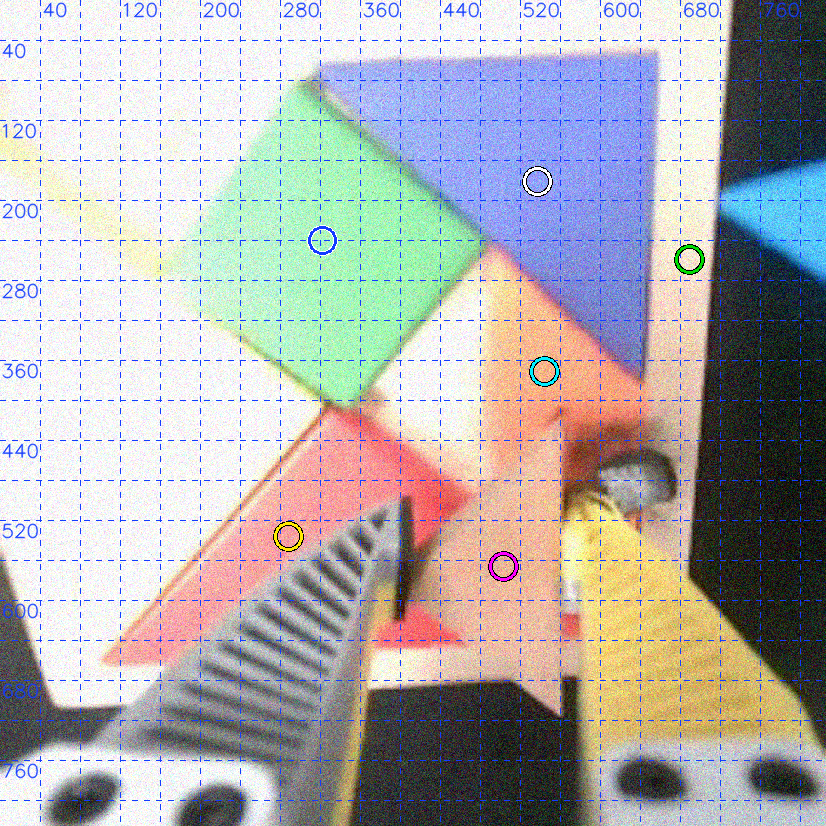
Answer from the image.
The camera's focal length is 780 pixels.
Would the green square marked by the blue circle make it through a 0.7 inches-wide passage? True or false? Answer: False.
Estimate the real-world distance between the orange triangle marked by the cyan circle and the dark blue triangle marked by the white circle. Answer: 1.2 inches.
